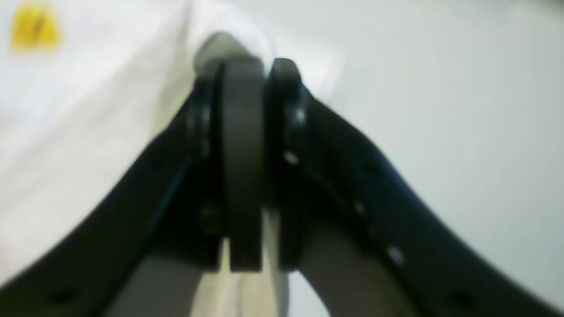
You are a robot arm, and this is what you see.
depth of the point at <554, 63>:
50.8 cm
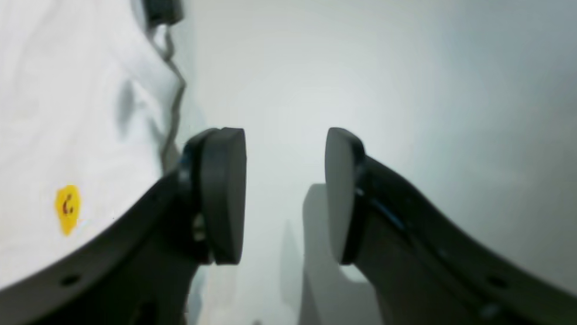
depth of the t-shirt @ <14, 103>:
27.6 cm
